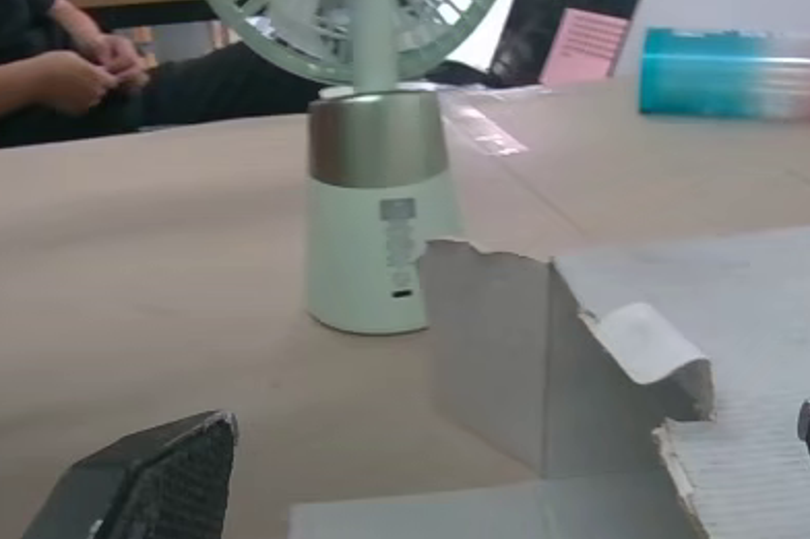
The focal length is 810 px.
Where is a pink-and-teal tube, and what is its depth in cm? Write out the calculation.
Position in the image: (771, 77)
Endpoints: (803, 117), (806, 35)
Size in the image = sqrt((806 - 803)**2 + (117 - 35)**2) = 82 px
Real size ~ 5.8 cm
Depth = focal length * real size / size in the image = 810 * 5.8 / 82 = 57.3 cm
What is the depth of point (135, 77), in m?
1.193
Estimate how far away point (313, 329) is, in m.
0.362
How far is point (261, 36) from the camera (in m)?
0.327
